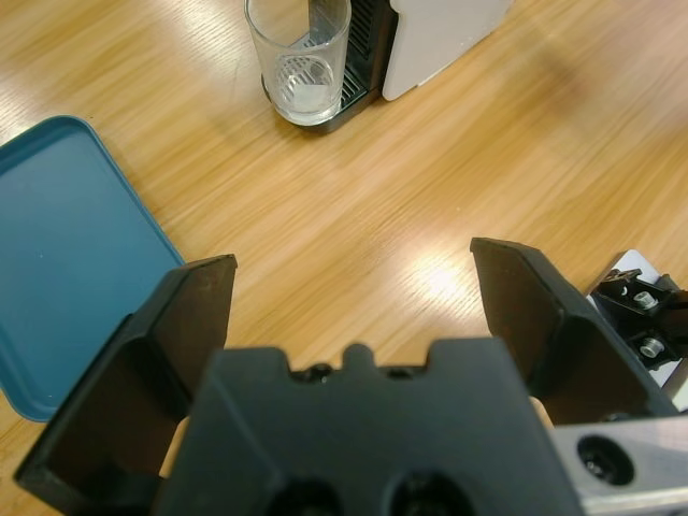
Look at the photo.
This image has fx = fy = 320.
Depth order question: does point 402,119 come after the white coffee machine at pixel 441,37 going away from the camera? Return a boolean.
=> true
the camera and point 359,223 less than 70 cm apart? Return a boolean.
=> true
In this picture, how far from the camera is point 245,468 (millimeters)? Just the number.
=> 42
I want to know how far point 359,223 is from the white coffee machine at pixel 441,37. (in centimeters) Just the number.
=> 18.0
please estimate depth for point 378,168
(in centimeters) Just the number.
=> 31.7
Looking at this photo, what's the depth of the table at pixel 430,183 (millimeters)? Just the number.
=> 319
